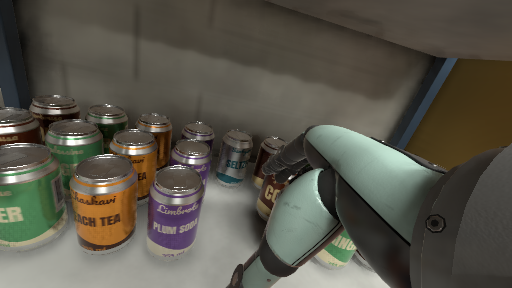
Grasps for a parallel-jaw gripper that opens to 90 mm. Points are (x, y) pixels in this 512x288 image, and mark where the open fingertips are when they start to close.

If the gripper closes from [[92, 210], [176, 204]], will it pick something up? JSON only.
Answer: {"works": false, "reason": "finger_hits_object"}

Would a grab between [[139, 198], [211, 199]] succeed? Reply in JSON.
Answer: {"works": true}

